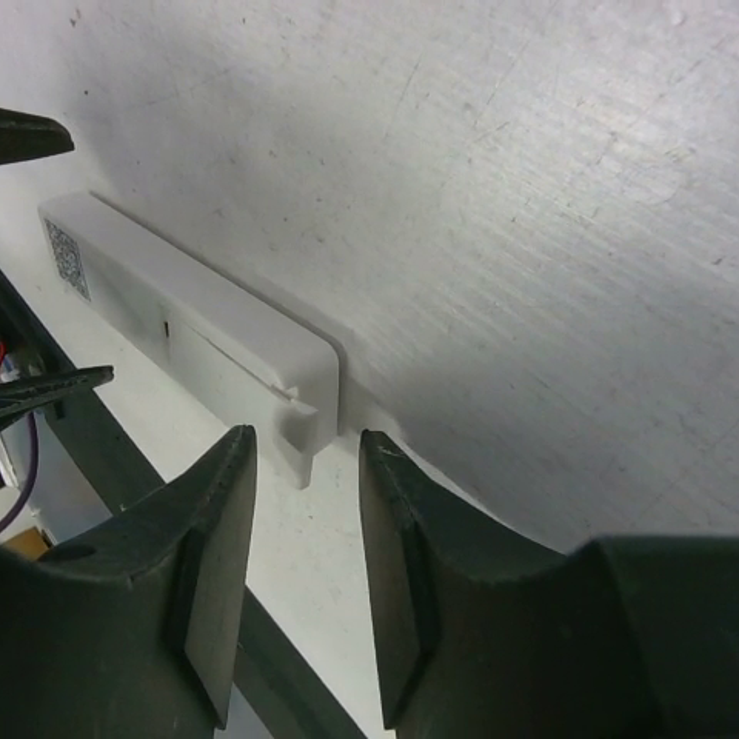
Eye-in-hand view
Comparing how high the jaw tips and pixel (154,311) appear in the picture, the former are lower.
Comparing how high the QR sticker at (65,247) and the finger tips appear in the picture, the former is higher.
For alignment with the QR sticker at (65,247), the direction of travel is left.
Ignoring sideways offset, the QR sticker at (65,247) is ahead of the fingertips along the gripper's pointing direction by 9.4 centimetres.
